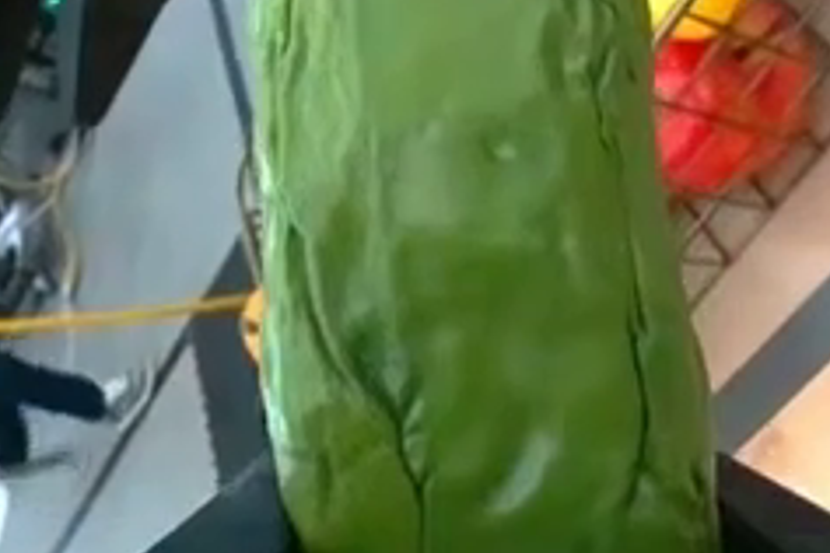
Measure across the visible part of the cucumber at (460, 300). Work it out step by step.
Physical size ≈ 3.0 cm
Endpoints: (266, 321), (677, 278)
Size in the image = √((677 − 266)² + (321 − 278)²) = 413 px
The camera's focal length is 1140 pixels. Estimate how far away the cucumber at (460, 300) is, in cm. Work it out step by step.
Depth = focal length × physical size / size in the image = 1140 × 3.0 / 413 = 8.3 cm
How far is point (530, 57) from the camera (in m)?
0.079
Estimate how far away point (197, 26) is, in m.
3.708
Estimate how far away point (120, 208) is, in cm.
403.1
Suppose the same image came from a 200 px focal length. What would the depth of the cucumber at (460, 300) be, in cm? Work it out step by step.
Depth = focal length × physical size / size in the image = 200 × 3.0 / 413 = 1.5 cm
